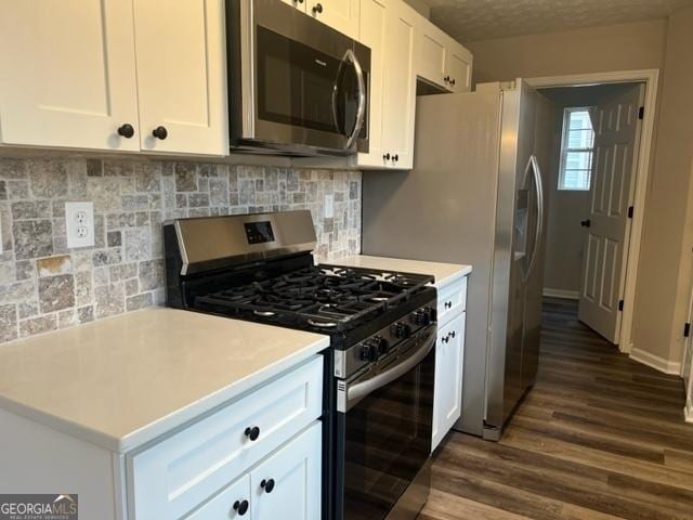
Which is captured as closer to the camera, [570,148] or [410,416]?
[410,416]

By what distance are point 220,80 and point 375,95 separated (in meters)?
0.89

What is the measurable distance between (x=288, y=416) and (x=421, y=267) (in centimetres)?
139

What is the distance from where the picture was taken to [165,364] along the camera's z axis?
111cm

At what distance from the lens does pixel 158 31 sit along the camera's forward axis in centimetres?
120

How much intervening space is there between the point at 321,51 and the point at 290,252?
0.79 meters

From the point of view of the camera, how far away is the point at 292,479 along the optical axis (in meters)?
1.26

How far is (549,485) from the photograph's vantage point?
86.4 inches

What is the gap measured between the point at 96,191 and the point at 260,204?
0.71 meters

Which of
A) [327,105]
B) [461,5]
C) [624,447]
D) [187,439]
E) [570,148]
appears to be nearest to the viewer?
[187,439]

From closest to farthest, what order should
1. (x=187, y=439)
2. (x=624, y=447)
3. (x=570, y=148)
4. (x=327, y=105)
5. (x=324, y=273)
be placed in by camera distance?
1. (x=187, y=439)
2. (x=327, y=105)
3. (x=324, y=273)
4. (x=624, y=447)
5. (x=570, y=148)

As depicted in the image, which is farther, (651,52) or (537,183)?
(651,52)

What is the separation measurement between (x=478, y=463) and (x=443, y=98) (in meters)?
1.75

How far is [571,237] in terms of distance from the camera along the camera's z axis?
551 cm

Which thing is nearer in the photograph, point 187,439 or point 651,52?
point 187,439

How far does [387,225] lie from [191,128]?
61.8 inches

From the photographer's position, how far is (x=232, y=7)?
1.38 meters

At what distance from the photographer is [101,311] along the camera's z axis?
1463mm

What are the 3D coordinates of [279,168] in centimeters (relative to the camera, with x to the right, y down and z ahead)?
(-28, -38, 214)

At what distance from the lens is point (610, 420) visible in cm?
280

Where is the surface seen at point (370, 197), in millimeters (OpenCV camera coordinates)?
(133, -340, 2779)

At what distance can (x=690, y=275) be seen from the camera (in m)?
3.40

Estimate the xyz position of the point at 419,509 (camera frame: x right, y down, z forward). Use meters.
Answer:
(0.29, 0.98, 1.99)
